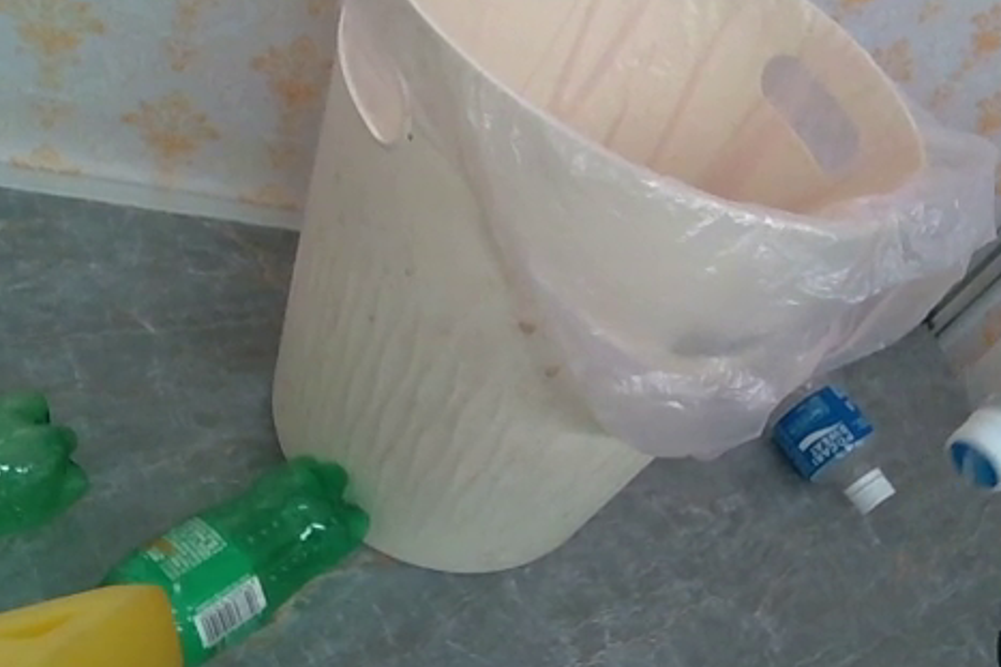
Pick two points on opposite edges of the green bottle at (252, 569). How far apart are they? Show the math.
True size ≈ 5.5 cm
Endpoints: (214, 509), (278, 610)
Apparent size = sqrt((278 - 214)^2 + (610 - 509)^2) = 120 px
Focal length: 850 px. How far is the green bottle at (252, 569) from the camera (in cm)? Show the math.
Distance = focal length * true size / apparent size = 850 * 5.5 / 120 = 39.0 cm
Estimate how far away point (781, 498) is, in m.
0.623
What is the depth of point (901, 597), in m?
0.607
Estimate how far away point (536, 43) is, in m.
0.489
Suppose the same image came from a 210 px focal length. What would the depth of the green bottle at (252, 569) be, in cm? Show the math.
Distance = focal length * true size / apparent size = 210 * 5.5 / 120 = 9.6 cm
